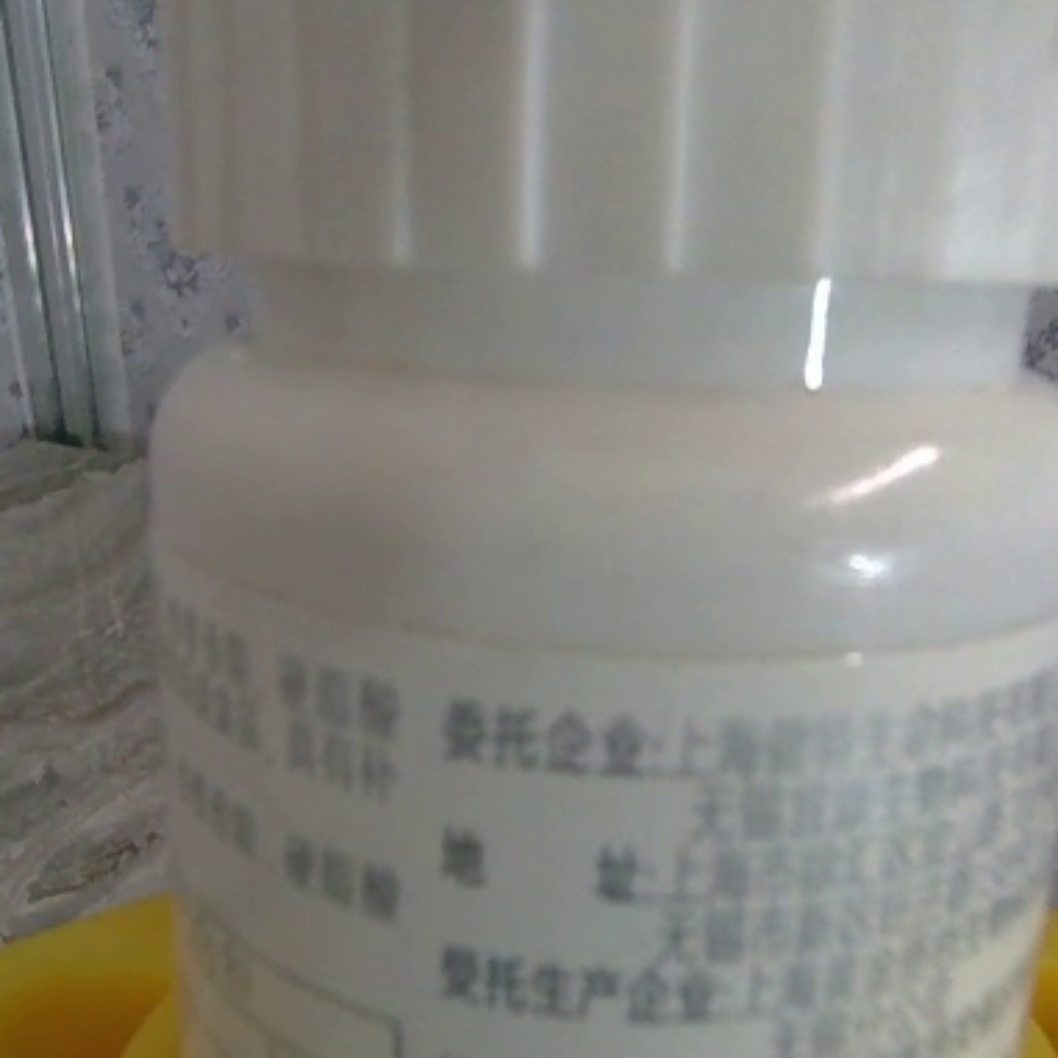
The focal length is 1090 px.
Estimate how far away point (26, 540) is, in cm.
50.5
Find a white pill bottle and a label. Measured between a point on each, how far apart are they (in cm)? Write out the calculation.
White pill bottle: at (634, 523), depth: about 4.6 cm
Label: at (534, 912), depth: about 4.8 cm
Gap in the image plane: about 1.8 cm
Depth gap = 4.8 - 4.6 = 0.2 cm
Straight-line distance = sqrt(gap in the image plane^2 + depth gap^2) = sqrt(1.8^2 + 0.2^2) = 1.8 cm
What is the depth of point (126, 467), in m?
0.581
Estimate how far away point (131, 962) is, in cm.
7.4
